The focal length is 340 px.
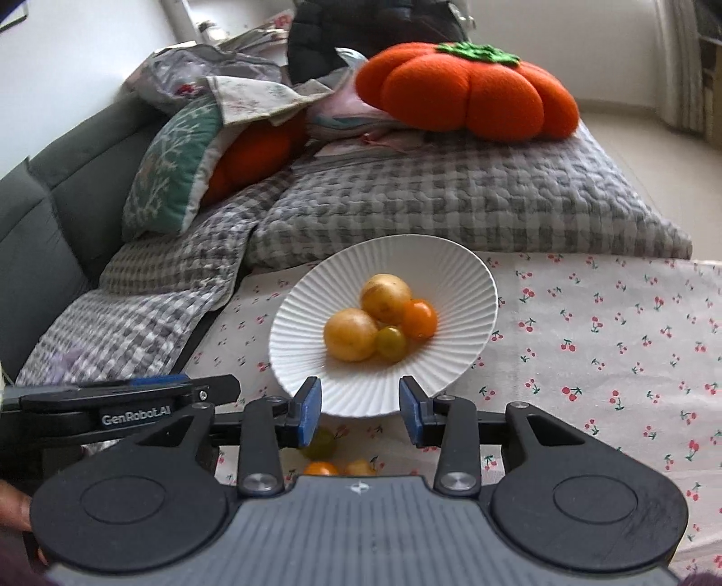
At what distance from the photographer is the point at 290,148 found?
60.7 cm

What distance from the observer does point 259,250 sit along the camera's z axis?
45.8 cm

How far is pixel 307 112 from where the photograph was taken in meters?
0.580

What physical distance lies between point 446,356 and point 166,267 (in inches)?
19.15

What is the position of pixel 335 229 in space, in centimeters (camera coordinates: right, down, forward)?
(-2.9, -9.6, 41.2)

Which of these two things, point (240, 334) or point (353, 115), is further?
point (353, 115)

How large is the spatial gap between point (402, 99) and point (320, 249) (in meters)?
0.234

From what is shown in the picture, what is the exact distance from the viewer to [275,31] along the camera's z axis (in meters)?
1.004

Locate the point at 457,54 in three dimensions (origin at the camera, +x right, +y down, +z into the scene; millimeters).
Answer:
(147, -377, 381)

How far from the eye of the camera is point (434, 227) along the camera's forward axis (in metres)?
0.368

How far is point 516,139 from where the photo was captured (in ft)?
1.218

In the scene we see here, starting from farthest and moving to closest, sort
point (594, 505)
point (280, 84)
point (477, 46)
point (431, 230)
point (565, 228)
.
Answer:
point (280, 84), point (477, 46), point (431, 230), point (565, 228), point (594, 505)

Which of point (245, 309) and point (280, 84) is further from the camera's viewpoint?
point (280, 84)

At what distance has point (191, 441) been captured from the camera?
6.9 cm

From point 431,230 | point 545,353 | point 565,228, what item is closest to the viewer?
point 545,353

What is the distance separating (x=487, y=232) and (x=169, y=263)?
0.495m

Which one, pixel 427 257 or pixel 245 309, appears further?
pixel 245 309

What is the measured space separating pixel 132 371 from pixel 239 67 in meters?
0.941

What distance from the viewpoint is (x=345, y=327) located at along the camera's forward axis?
0.930 ft

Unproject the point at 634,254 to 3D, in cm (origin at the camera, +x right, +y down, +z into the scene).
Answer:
(30.7, -5.7, 27.7)

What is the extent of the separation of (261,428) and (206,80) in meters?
0.721

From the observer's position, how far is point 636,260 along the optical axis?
0.269 m

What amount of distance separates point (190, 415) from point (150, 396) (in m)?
0.053
